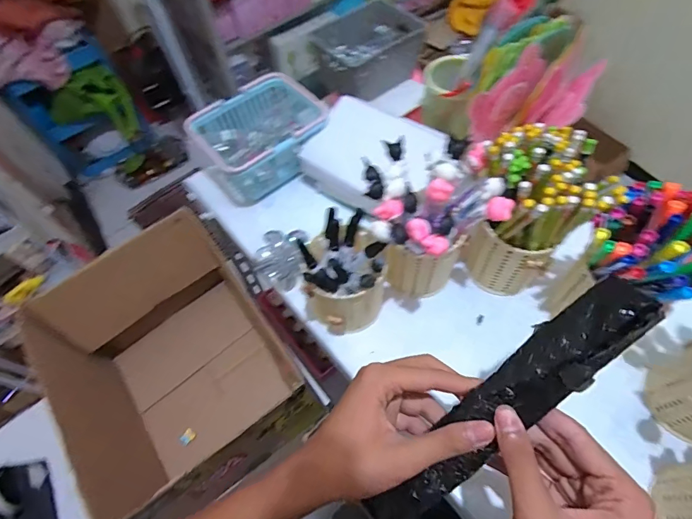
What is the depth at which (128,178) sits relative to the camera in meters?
2.031

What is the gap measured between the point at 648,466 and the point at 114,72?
2.255m

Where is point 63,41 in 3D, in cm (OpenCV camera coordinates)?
(-116.3, -89.8, 166.2)

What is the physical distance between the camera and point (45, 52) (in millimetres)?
1616

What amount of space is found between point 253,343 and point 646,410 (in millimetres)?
657

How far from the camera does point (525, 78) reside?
1.340ft

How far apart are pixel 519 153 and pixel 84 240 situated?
2257 mm

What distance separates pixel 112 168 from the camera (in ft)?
6.668

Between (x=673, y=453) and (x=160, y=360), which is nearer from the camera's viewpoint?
(x=673, y=453)

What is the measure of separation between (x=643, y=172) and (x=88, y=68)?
2385 millimetres

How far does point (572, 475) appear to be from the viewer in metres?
0.275

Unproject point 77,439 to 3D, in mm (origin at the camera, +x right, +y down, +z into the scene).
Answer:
(-432, 290, 651)

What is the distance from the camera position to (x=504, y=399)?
27.6cm

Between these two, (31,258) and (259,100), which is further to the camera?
(31,258)

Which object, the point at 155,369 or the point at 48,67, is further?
the point at 48,67

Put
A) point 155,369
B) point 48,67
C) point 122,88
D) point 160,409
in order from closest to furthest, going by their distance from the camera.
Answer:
point 160,409 < point 155,369 < point 48,67 < point 122,88

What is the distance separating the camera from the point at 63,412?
2.100 ft

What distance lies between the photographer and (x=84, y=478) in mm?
658

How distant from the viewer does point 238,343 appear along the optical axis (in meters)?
0.847

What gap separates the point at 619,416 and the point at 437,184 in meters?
0.304

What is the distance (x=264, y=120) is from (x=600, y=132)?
1645 mm

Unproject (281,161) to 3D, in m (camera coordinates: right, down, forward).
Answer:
(-0.085, -0.129, 0.534)

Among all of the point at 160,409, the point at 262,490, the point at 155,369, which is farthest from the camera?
the point at 155,369
